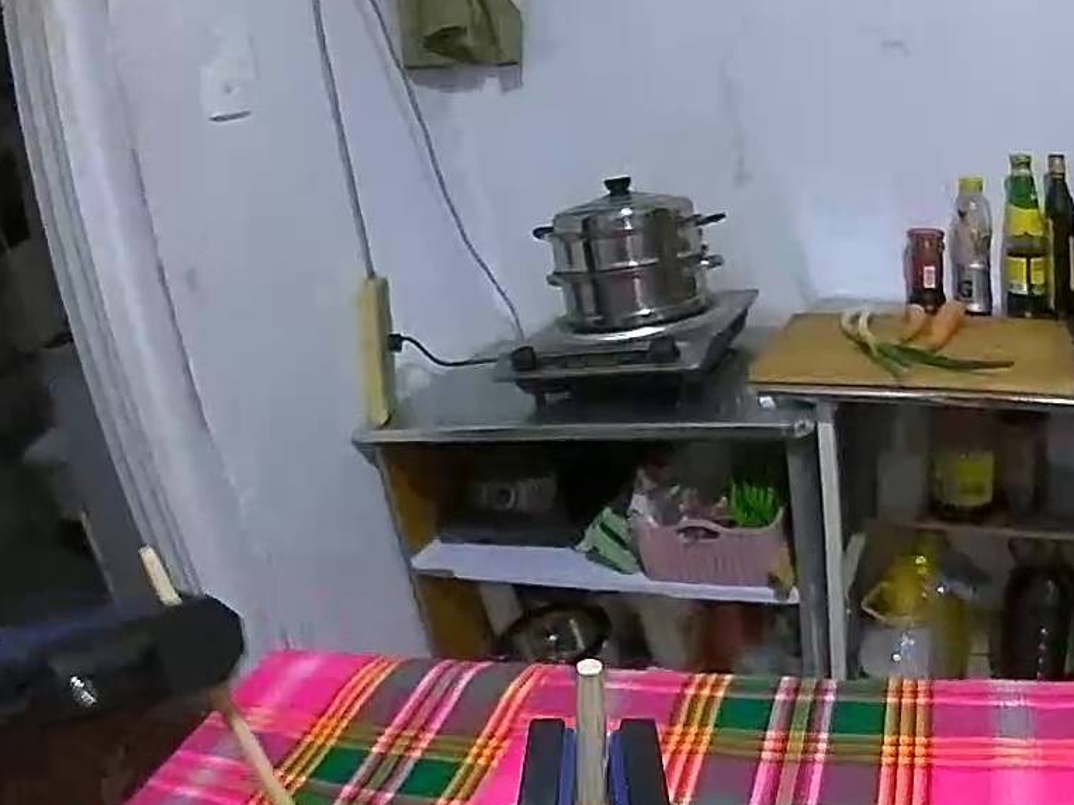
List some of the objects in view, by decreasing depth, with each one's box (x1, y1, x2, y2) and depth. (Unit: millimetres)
- pink plastic basket: [633, 514, 789, 587], 1253 mm
- gas stove: [503, 289, 756, 395], 1244 mm
- metal steamer pot: [534, 177, 724, 334], 1239 mm
- green glass bottle: [1002, 153, 1049, 318], 1206 mm

